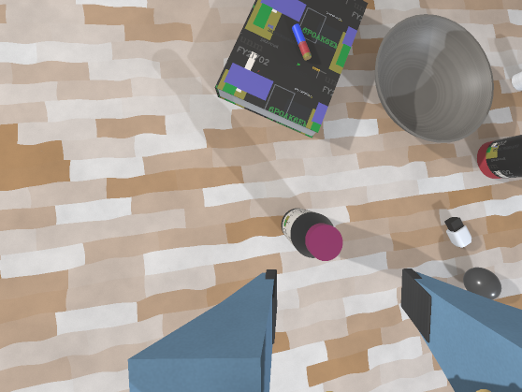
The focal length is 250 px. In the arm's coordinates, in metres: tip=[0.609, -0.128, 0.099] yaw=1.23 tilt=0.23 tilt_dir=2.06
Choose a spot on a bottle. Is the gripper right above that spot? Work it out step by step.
Bottle: pixel (315, 237)
Where the gripper would land: (297, 243)
Error right in the image ≈ 0.010 m
Error up in the image ≈ 0.012 m
Image right, in the arm's axes = (cos(yaw), sin(yaw)) = (cos(1.23), sin(1.23)) = (0.334, 0.942)
Image up, in the arm's axes = (-sin(yaw), cos(yaw)) = (-0.942, 0.334)
Move = error right · image right + error up · image up = 0.010 · (0.334, 0.942) + 0.012 · (-0.942, 0.334) = (-0.008, 0.013) m
Target = tip + move = (0.609, -0.128) + (-0.008, 0.013) = (0.601, -0.115) m
Length of the move = √((-0.008)² + 0.013²) = 0.015 m
Lined up (within 0.02 m)? 0.015 < 0.02, so yes
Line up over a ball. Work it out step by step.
Ball: pixel (482, 283)
Where the gripper would land: (297, 243)
Error right in the image ≈ 0.264 m
Error up in the image ≈ -0.071 m
Image right, in the arm's axes = (cos(yaw), sin(yaw)) = (cos(1.23), sin(1.23)) = (0.334, 0.942)
Image up, in the arm's axes = (-sin(yaw), cos(yaw)) = (-0.942, 0.334)
Move = error right · image right + error up · image up = 0.264 · (0.334, 0.942) + (-0.071) · (-0.942, 0.334) = (0.155, 0.225) m
Target = tip + move = (0.609, -0.128) + (0.155, 0.225) = (0.764, 0.097) m
Length of the move = √(0.155² + 0.225²) = 0.273 m
Already lined up (within 0.02 m)? 0.273 ≥ 0.02, so no
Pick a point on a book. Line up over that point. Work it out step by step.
Book: pixel (275, 53)
Where the gripper would land: (297, 243)
Error right in the image ≈ -0.015 m
Error up in the image ≈ 0.226 m
Image right, in the arm's axes = (cos(yaw), sin(yaw)) = (cos(1.23), sin(1.23)) = (0.334, 0.942)
Image up, in the arm's axes = (-sin(yaw), cos(yaw)) = (-0.942, 0.334)
Move = error right · image right + error up · image up = -0.015 · (0.334, 0.942) + 0.226 · (-0.942, 0.334) = (-0.218, 0.061) m
Target = tip + move = (0.609, -0.128) + (-0.218, 0.061) = (0.391, -0.067) m
Length of the move = √((-0.218)² + 0.061²) = 0.226 m
Already lined up (within 0.02 m)? 0.226 ≥ 0.02, so no
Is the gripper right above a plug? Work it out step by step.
Plug: pixel (457, 232)
Where the gripper would land: (297, 243)
Error right in the image ≈ 0.247 m
Error up in the image ≈ -0.007 m, after correcting for the viewing angle (in raw pixels, the point is above the landing spot)
Image right, in the arm's axes = (cos(yaw), sin(yaw)) = (cos(1.23), sin(1.23)) = (0.334, 0.942)
Image up, in the arm's axes = (-sin(yaw), cos(yaw)) = (-0.942, 0.334)
Move = error right · image right + error up · image up = 0.247 · (0.334, 0.942) + (-0.007) · (-0.942, 0.334) = (0.089, 0.230) m
Target = tip + move = (0.609, -0.128) + (0.089, 0.230) = (0.698, 0.102) m
Length of the move = √(0.089² + 0.230²) = 0.247 m
Lined up (within 0.02 m)? 0.247 ≥ 0.02, so no
